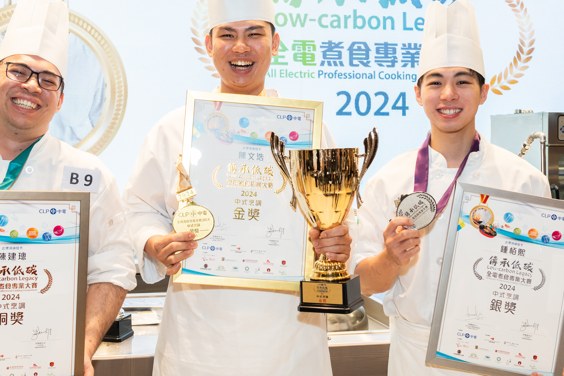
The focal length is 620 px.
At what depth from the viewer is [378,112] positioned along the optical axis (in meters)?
4.85

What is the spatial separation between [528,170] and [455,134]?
23 centimetres

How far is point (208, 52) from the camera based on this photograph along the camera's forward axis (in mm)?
1834

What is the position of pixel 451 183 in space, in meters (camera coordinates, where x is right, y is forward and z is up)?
(0.48, 1.78, 0.01)

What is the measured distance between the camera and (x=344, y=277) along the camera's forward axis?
1.53 meters

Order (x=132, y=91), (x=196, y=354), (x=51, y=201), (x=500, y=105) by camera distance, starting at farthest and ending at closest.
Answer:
(x=500, y=105)
(x=132, y=91)
(x=196, y=354)
(x=51, y=201)

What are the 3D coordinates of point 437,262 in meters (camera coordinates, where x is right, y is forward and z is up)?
(0.43, 1.74, -0.20)

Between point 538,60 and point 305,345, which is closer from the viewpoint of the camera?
point 305,345

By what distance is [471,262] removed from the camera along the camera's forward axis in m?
1.61

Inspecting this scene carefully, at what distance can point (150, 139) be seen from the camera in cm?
181

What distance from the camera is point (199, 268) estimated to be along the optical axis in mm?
1604

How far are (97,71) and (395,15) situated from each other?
2.32 metres

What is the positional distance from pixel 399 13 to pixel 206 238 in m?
3.73

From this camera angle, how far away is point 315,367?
174cm

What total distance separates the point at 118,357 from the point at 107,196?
1.94 ft

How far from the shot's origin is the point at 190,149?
1648mm

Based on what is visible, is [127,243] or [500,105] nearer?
[127,243]

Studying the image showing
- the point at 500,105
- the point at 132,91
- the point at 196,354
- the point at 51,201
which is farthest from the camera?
the point at 500,105

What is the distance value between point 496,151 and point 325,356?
0.78 m

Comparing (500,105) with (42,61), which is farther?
(500,105)

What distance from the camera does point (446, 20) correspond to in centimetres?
182

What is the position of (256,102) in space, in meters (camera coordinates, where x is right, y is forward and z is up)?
(-0.07, 1.67, 0.23)

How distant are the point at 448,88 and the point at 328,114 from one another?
300 centimetres
